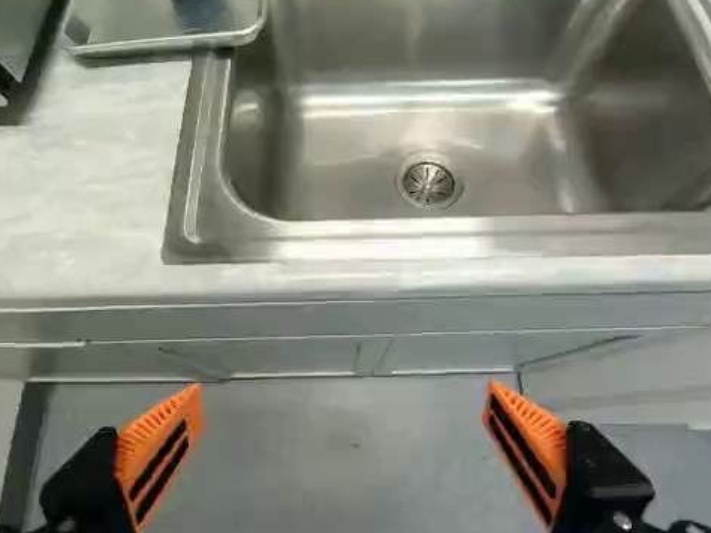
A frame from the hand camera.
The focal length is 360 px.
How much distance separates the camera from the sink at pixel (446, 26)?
Roughly 23.8 inches.
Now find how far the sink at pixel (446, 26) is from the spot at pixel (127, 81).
Approximately 18.3 inches.
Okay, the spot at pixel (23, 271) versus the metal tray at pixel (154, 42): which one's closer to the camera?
That would be the spot at pixel (23, 271).
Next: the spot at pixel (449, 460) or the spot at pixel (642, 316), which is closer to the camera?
The spot at pixel (642, 316), I think.
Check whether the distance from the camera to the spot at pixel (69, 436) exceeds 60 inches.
No
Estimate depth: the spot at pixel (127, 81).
It's about 16.6 inches away.
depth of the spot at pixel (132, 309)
The spot at pixel (132, 309) sits about 13.6 inches away.
